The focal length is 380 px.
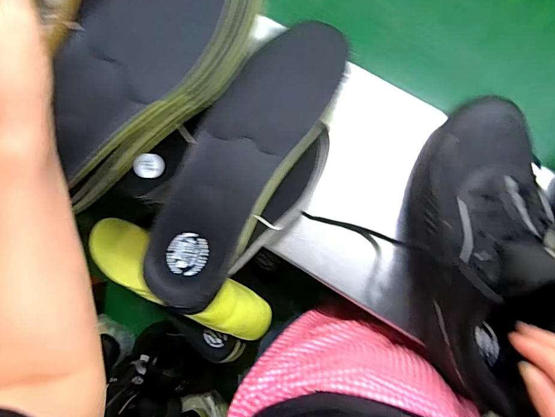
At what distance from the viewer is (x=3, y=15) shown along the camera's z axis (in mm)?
208

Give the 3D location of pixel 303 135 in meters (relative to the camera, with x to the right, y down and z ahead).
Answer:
(0.024, -0.069, 0.363)

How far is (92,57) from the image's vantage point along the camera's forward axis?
1.118 feet

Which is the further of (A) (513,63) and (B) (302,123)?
(A) (513,63)

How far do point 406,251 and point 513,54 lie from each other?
0.864ft

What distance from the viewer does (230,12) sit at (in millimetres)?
358

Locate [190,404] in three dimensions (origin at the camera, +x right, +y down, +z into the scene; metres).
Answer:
(-0.248, 0.560, 1.035)

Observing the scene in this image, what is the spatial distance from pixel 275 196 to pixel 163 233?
0.380 feet

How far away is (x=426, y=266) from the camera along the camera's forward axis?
384mm

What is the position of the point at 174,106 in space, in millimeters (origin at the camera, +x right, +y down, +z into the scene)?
(-96, -94, 354)

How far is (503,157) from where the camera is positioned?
1.173ft

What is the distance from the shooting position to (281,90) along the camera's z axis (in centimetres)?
38.0

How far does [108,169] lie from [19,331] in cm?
17.0

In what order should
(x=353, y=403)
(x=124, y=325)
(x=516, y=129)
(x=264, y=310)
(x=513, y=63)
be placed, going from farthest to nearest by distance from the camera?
(x=124, y=325), (x=264, y=310), (x=513, y=63), (x=516, y=129), (x=353, y=403)

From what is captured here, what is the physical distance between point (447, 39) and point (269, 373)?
453 millimetres

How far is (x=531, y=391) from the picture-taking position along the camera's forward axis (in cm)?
26.3

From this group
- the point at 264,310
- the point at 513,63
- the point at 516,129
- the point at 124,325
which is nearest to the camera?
the point at 516,129

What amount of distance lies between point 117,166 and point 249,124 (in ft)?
0.441

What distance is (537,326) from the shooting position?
311 millimetres

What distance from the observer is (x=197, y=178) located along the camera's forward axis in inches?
14.30

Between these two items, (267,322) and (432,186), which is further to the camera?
(267,322)

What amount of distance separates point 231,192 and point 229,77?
4.57 inches

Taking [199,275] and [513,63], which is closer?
[199,275]
